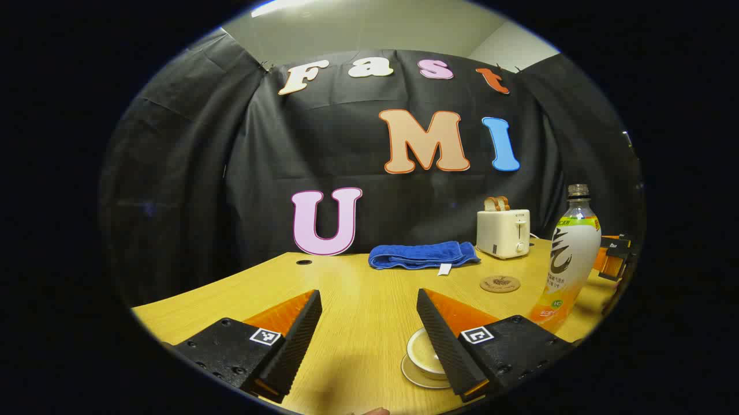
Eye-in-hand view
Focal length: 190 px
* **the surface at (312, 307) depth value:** 11.1 cm
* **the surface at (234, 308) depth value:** 20.3 cm
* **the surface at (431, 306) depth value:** 10.9 cm
